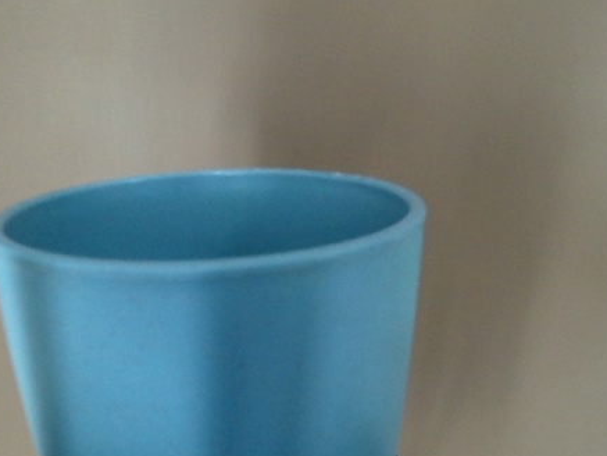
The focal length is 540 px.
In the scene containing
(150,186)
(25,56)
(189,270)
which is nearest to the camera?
(189,270)

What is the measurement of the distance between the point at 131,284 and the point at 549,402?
502 millimetres

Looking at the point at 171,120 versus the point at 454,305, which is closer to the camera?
the point at 171,120

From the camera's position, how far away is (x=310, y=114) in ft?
1.385

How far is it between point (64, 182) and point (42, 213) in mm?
269

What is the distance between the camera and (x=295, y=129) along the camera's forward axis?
1.387ft

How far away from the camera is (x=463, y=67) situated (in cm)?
43.3

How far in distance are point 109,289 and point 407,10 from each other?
393 millimetres

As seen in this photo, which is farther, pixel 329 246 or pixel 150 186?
pixel 150 186

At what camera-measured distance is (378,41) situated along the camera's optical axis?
1.371 feet

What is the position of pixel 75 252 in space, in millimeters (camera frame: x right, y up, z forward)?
(-61, -6, 140)

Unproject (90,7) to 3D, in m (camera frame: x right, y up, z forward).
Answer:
(-0.151, 0.156, 0.375)

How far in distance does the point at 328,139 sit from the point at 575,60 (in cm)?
21.1

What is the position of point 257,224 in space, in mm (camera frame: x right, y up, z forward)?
(-17, 1, 195)

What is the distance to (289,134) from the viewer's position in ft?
1.386

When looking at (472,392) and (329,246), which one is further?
(472,392)

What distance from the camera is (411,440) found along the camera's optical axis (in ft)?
1.597

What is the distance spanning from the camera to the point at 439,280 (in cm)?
46.4

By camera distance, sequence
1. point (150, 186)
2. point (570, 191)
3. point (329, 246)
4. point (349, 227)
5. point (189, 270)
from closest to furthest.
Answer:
point (189, 270)
point (329, 246)
point (150, 186)
point (349, 227)
point (570, 191)

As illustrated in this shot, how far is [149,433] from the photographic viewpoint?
108 mm

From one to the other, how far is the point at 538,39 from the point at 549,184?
11.7 centimetres

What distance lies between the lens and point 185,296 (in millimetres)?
85

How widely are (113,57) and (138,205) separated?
0.852 feet
